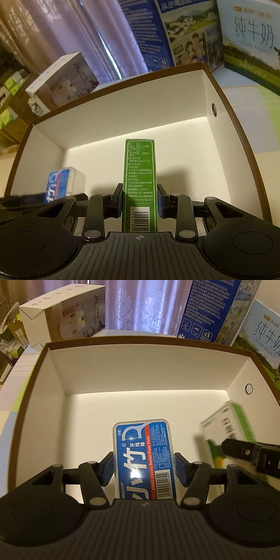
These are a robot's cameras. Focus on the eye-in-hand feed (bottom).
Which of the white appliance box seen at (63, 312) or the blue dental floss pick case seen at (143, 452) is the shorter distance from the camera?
Closer: the blue dental floss pick case
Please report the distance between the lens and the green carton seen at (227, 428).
I'd say 168 mm.
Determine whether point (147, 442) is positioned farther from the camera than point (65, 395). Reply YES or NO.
NO.
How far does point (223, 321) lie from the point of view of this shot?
Depth: 235 mm.
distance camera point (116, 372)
Its depth is about 245 mm.
